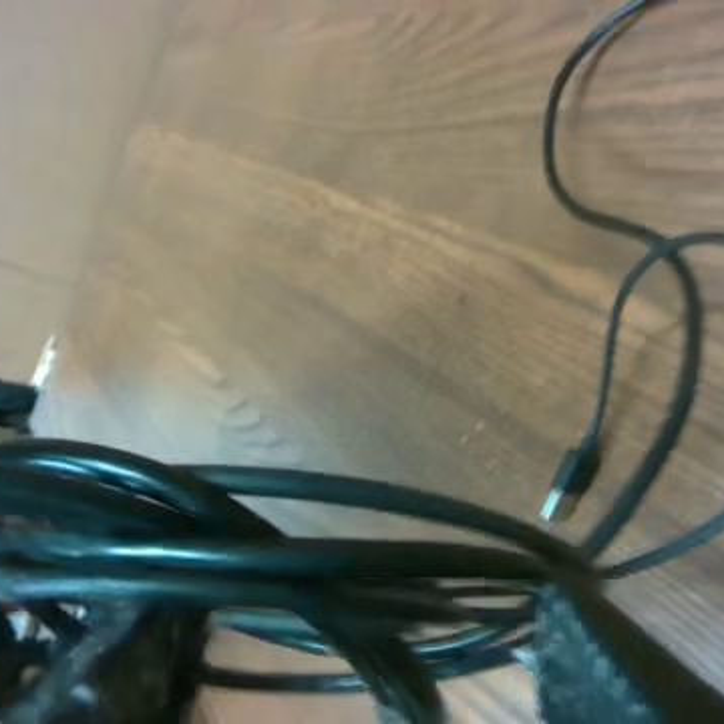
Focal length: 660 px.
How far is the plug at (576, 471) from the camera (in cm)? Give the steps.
Physical size: about 3.5 cm
Edge pixels: (553, 519), (592, 441)
Size in pixels = sqrt((592 - 553)^2 + (519 - 441)^2) = 87 px
Distance = focal length * physical size / size in pixels = 660 * 3.5 / 87 = 26.6 cm
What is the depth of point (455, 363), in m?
0.33
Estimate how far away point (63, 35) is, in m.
0.76
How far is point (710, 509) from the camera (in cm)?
22.4
